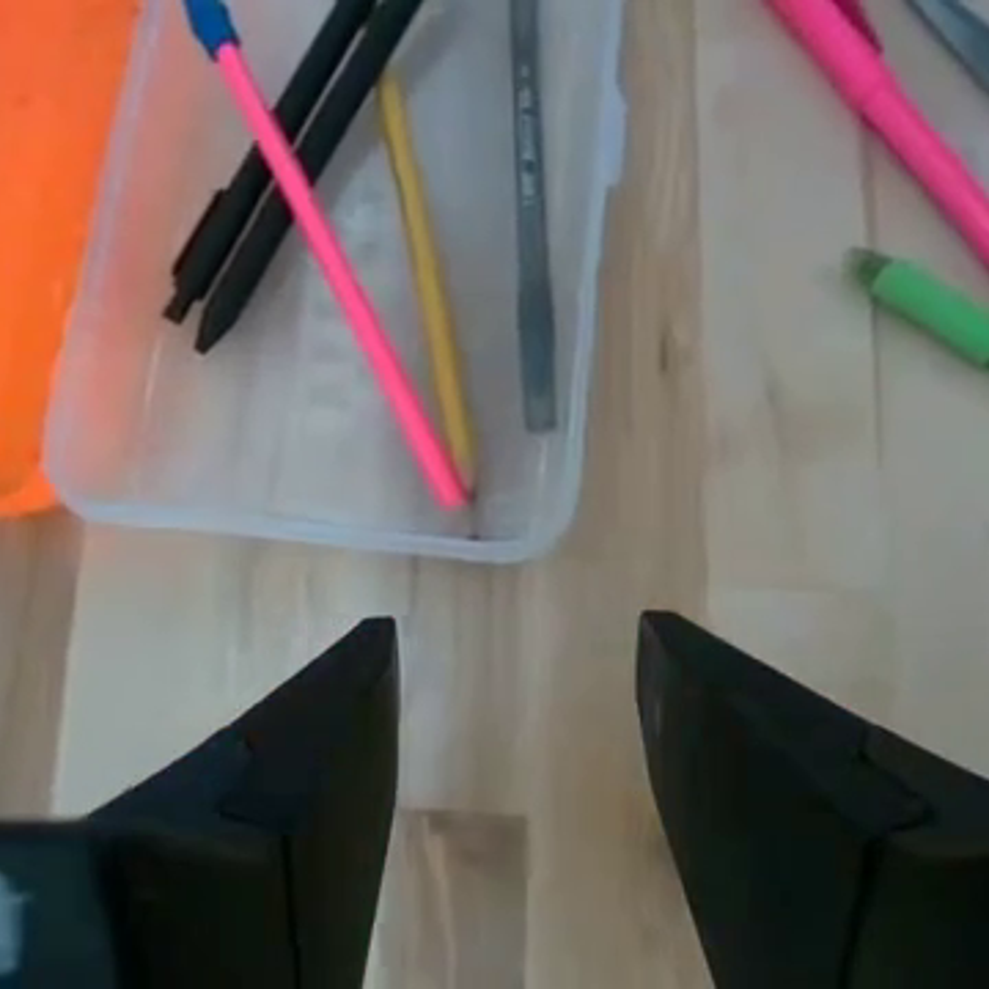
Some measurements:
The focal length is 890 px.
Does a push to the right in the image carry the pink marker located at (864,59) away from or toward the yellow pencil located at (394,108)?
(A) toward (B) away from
(B) away from
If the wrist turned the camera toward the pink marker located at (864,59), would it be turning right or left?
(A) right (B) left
(A) right
